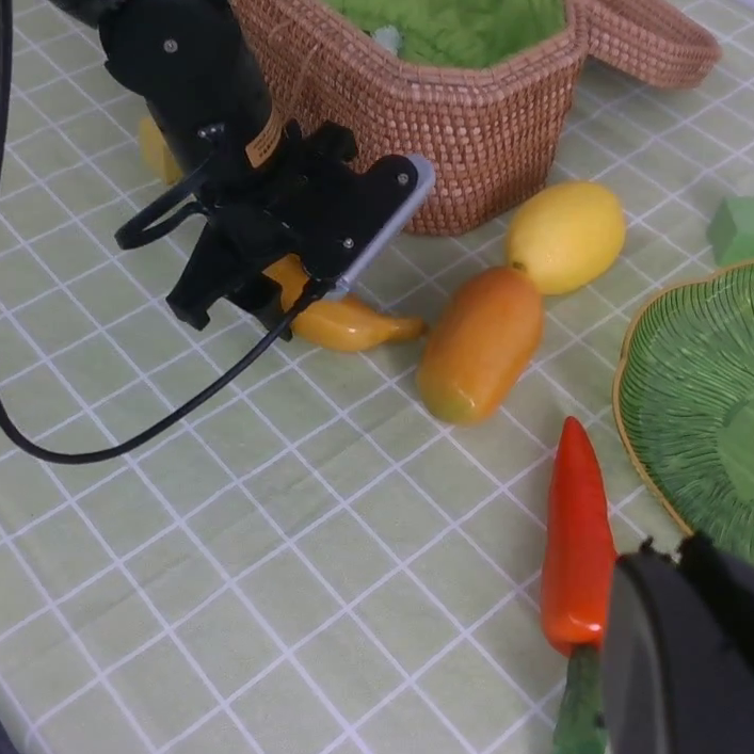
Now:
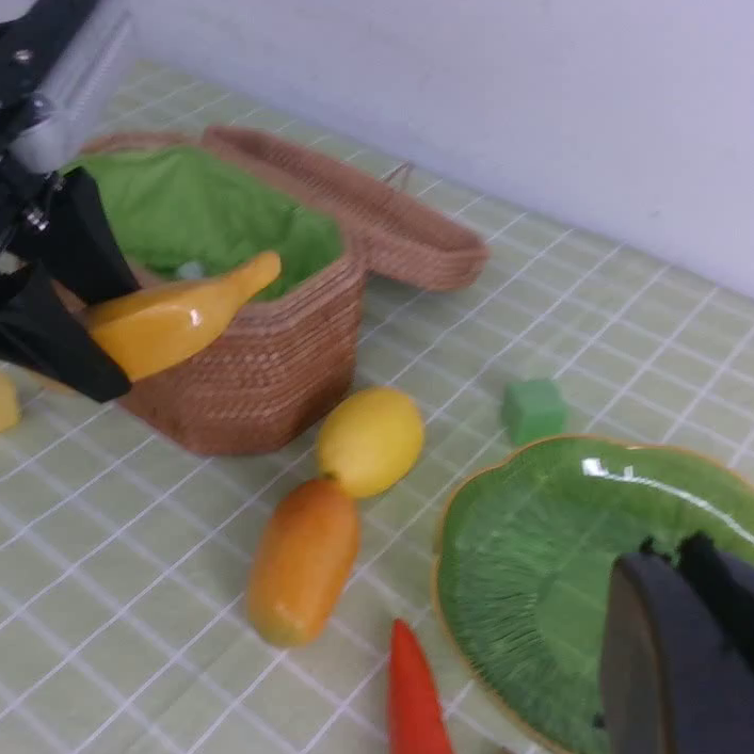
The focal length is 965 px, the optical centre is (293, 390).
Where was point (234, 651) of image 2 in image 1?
[399, 418]
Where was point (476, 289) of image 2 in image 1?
[700, 95]
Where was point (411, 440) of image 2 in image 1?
[610, 241]
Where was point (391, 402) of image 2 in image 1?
[594, 198]
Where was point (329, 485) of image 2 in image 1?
[516, 274]
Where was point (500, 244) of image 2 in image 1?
[731, 48]
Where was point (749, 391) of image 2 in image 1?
out of view
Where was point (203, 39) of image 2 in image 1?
out of view
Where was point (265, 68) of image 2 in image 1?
out of view
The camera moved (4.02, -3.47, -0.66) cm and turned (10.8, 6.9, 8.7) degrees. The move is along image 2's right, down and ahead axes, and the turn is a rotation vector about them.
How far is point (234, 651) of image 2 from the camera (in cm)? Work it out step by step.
Same point in image 1: (399, 418)
Lens distortion: small
Without the rotation = (399, 418) rotated by (-10.8, -6.9, -8.7) degrees = (301, 594)
Parallax in x = 301 − 234 = 67 px
Pixels from centre = 301 − 293 = 8 px
Depth = (focal length × move right − pixels from centre × move ahead) / parallax = (965 × 4.02 − 8 × (-0.66)) / 67 = (3879.3 − (-5.28)) / 67 = 3884.58 / 67 = 58.0 cm
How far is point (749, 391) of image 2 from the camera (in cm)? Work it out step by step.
Same point in image 1: out of view, so can't triangulate
Estimated depth ≈ 77.1 cm
